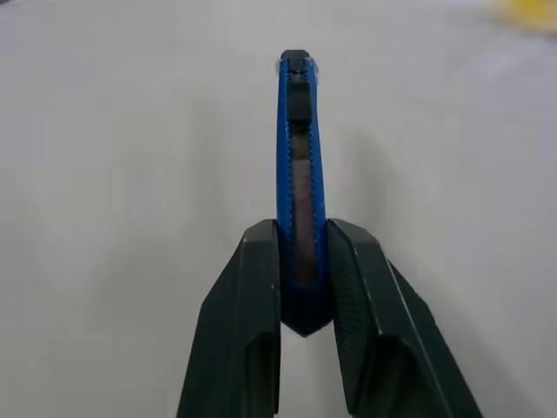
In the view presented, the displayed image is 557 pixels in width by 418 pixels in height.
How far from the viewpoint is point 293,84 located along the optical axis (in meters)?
0.122

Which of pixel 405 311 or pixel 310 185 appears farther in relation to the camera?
pixel 310 185

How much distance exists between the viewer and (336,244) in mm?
81

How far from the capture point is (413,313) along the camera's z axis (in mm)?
63

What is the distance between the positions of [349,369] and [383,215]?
8.6 cm

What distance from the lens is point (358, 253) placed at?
0.235 ft

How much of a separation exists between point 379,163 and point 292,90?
6.7 cm

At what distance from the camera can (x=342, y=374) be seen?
0.073 m

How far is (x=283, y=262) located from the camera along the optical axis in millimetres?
84

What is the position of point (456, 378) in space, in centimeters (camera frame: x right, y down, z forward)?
(3.0, 2.8, 5.7)

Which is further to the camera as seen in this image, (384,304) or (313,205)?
(313,205)

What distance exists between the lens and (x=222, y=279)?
7.0 cm

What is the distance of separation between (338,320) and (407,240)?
7.0cm

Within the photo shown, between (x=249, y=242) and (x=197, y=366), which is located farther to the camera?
(x=249, y=242)

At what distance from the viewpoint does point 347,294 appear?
71 mm

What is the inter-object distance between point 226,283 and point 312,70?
92 mm

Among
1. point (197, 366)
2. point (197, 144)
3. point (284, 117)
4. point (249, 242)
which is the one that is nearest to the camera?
point (197, 366)

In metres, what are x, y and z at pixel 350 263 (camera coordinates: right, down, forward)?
(0.015, 0.011, 0.071)

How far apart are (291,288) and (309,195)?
28 mm

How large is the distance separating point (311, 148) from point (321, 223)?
2.8cm

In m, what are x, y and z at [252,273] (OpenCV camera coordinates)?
(-0.005, 0.012, 0.068)

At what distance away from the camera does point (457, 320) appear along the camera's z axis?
111 millimetres

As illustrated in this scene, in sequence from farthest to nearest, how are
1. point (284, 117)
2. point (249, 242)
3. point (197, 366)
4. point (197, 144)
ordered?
point (197, 144)
point (284, 117)
point (249, 242)
point (197, 366)
